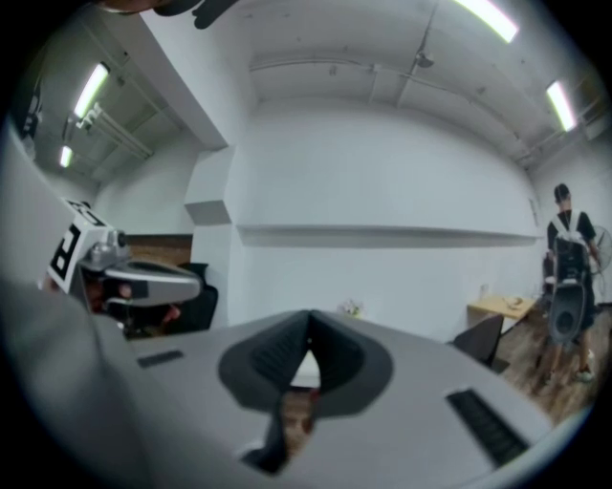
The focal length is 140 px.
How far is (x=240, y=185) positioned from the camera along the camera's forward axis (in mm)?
1109

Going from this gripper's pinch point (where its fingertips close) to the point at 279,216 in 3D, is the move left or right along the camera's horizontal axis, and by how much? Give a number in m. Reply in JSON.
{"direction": "left", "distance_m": 0.204}

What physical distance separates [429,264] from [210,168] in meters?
2.047

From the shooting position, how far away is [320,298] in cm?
108.8

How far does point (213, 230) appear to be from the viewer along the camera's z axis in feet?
3.426

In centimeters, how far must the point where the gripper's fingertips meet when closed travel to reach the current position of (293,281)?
106.0

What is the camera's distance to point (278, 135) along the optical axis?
3.911 feet

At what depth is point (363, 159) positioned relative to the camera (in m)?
1.080

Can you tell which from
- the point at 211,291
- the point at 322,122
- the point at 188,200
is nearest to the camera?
the point at 211,291

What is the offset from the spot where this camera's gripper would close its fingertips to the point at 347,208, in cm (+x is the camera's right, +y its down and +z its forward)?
(29.3, -29.2, 90.8)

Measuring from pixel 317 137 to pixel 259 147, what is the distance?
552 millimetres

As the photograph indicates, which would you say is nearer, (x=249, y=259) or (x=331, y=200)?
(x=331, y=200)

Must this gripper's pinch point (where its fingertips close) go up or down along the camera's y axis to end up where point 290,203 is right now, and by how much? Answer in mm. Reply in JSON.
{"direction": "up", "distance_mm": 334}

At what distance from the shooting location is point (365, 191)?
102.9 cm

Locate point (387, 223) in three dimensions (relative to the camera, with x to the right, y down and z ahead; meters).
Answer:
(0.582, -0.128, 0.975)

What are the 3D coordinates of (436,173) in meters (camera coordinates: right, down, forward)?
(1.214, -0.647, 1.020)

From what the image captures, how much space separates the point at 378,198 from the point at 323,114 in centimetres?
109.2

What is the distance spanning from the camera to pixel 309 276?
1122 millimetres

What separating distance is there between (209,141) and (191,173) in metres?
0.549

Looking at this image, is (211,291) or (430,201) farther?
(430,201)

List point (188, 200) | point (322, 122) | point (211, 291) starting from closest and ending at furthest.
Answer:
1. point (211, 291)
2. point (188, 200)
3. point (322, 122)

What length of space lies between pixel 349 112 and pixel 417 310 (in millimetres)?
2061

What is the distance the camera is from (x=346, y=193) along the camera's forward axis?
103.6cm

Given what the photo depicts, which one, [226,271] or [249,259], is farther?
[249,259]

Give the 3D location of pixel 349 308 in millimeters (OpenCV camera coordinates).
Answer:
(291, 472, 945)

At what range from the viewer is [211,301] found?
2.642 feet

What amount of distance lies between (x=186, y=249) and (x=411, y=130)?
8.981 feet
